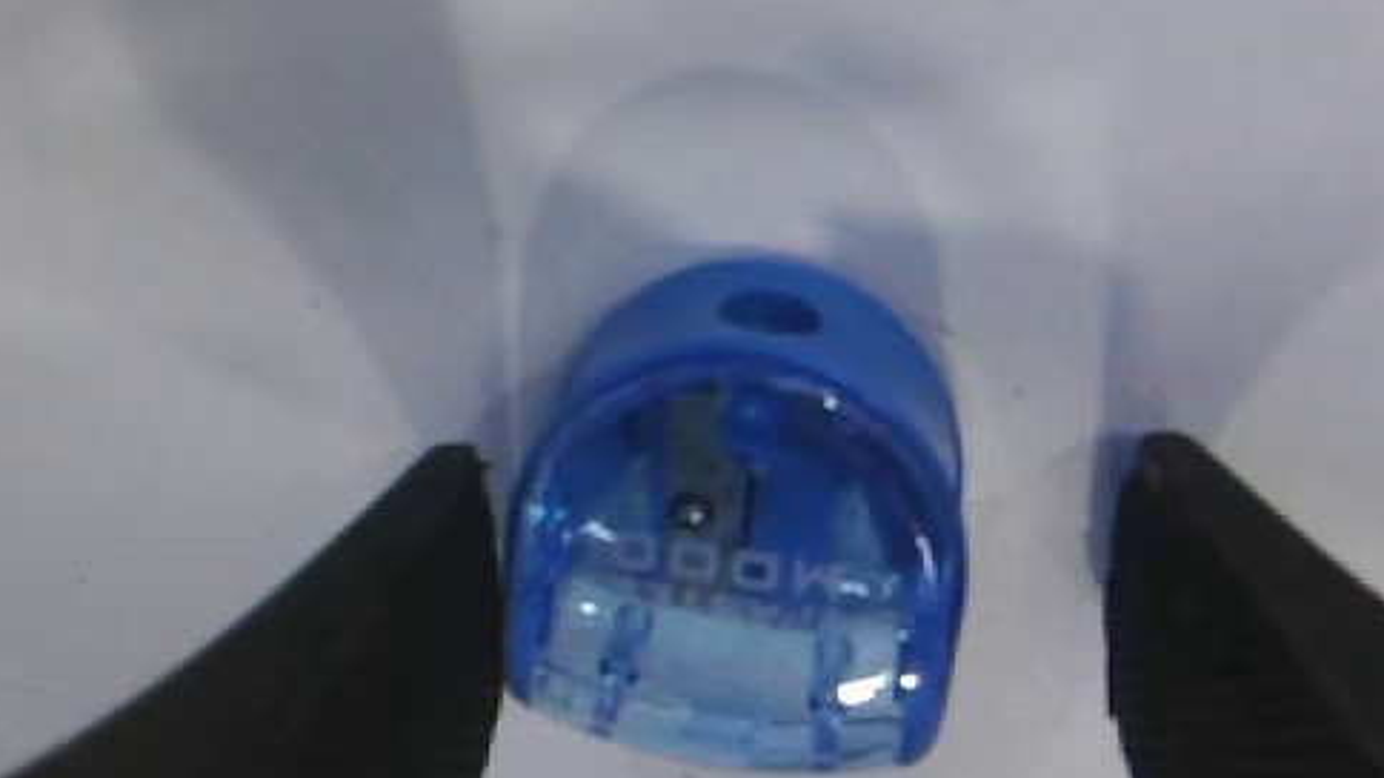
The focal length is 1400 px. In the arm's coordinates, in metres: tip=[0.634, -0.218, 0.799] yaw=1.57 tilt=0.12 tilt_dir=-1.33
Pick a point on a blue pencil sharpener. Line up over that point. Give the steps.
Blue pencil sharpener: pixel (739, 524)
Going straight down, the gripper lands at: (791, 480)
Offset right in the picture ≈ -0.002 m
Offset up in the picture ≈ 0.007 m, after correcting for the viewing angle (in raw pixels, the point is below the landing spot)
Picture right, in the arm's axes = (cos(yaw), sin(yaw)) = (cos(1.57), sin(1.57)) = (0.001, 1.000)
Picture up, in the arm's axes = (-sin(yaw), cos(yaw)) = (-1.000, 0.001)
Move = offset right × picture right + offset up × picture up = -0.002 × (0.001, 1.000) + 0.007 × (-1.000, 0.001) = (-0.007, -0.002) m
New position = tip + move = (0.634, -0.218) + (-0.007, -0.002) = (0.627, -0.220) m
Distance to move = √((-0.007)² + (-0.002)²) = 0.007 m
Lined up before the move (within 0.02 m)? 0.007 < 0.02, so yes
